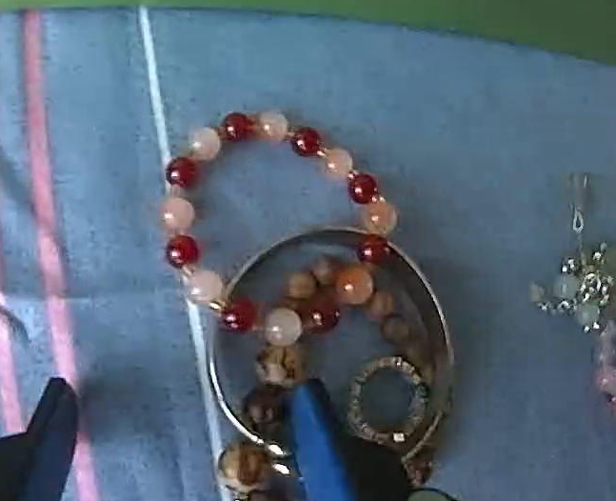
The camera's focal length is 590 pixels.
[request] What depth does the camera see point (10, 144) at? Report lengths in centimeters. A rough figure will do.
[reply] About 13 cm.
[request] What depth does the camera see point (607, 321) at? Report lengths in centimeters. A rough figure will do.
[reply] About 18 cm.
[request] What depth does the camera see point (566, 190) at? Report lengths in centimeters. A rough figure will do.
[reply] About 19 cm.
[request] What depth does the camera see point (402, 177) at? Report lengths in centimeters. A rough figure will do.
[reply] About 16 cm.
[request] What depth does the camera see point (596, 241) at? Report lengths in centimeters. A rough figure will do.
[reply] About 19 cm.
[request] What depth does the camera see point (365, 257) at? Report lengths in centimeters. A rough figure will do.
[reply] About 15 cm.
